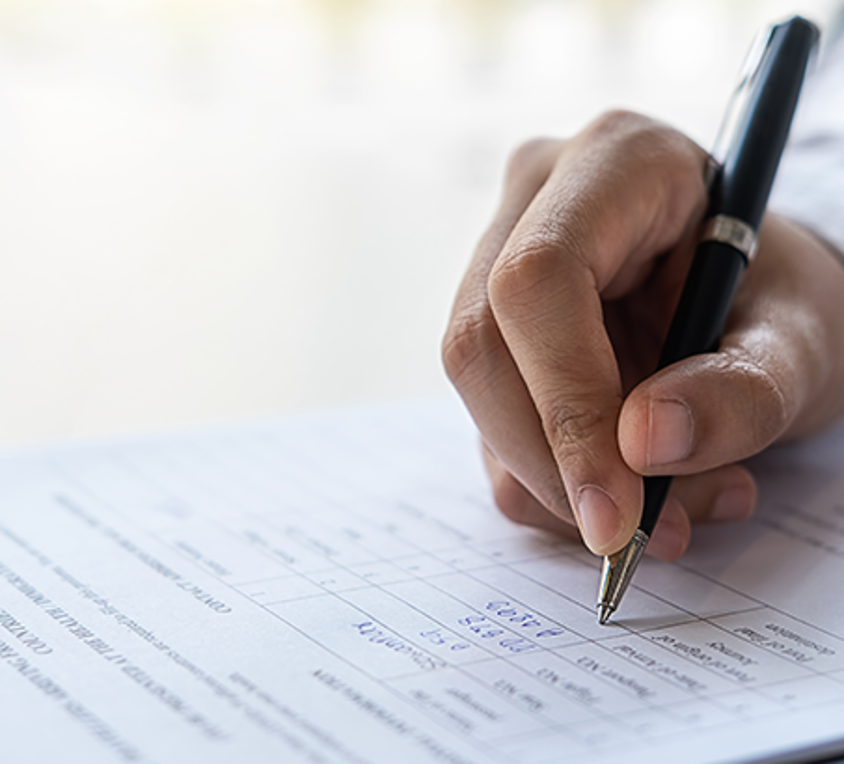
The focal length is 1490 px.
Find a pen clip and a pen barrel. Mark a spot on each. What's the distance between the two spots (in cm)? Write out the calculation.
Pen clip: at (742, 94), depth ≈ 33.4 cm
Pen barrel: at (695, 334), depth ≈ 29.4 cm
Gap in the image plane ≈ 5.8 cm
Depth gap = 33.4 − 29.4 = 4.0 cm
Total distance = √(gap in the image plane² + depth gap²) = √(5.8² + 4.0²) = 7.0 cm
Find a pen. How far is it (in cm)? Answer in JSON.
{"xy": [727, 235], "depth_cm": 30.7}
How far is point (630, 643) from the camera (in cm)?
25.9
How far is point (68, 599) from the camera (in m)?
0.27
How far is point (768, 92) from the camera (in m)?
0.32
